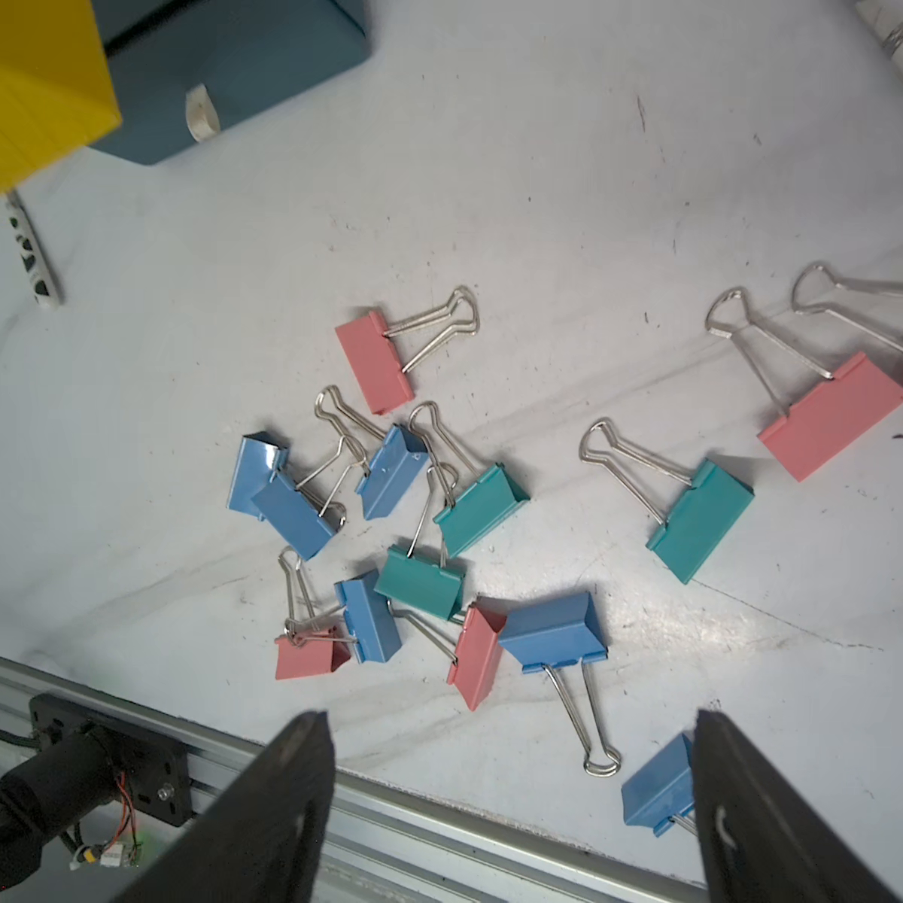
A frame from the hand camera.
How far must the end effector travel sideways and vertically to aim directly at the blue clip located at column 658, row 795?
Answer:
right by 73 mm, down by 171 mm
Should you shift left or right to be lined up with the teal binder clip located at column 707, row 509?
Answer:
right
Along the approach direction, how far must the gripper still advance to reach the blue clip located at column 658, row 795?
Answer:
94 mm
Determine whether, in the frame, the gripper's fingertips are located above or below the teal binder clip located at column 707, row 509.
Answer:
below
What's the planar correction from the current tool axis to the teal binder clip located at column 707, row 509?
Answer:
right by 89 mm, down by 38 mm
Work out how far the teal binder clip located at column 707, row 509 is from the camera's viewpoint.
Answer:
232 mm
